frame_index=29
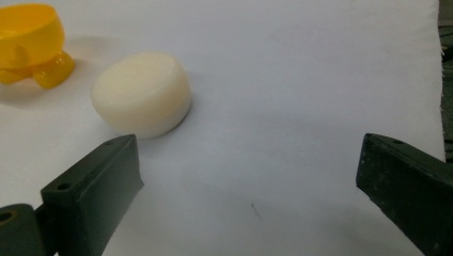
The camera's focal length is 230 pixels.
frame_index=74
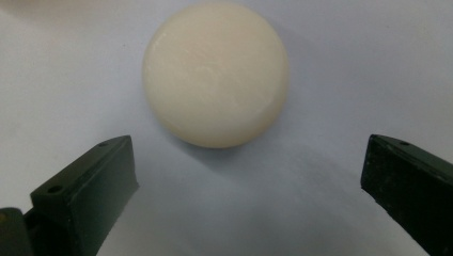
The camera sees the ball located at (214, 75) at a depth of 3.8 inches.
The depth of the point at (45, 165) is 5.1 inches.
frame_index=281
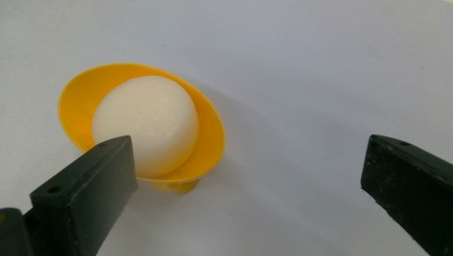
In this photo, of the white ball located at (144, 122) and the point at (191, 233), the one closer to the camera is the white ball located at (144, 122).
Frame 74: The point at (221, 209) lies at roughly 4.9 inches from the camera.
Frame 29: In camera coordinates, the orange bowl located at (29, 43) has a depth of 7.6 inches.
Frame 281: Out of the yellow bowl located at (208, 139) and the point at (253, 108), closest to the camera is the yellow bowl located at (208, 139).
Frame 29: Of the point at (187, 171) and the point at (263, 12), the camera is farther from the point at (263, 12).
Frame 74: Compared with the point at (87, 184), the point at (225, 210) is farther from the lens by 2.5 inches.
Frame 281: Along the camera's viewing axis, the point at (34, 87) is 9.6 inches out.
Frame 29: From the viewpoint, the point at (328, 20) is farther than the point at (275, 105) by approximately 2.4 inches.
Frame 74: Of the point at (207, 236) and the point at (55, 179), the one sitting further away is the point at (207, 236).
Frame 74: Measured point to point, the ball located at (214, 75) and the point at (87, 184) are 2.4 inches apart.
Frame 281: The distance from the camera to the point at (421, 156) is 2.8 inches.
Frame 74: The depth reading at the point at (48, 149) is 5.2 inches.
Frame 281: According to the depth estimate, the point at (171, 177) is 5.6 inches from the camera.
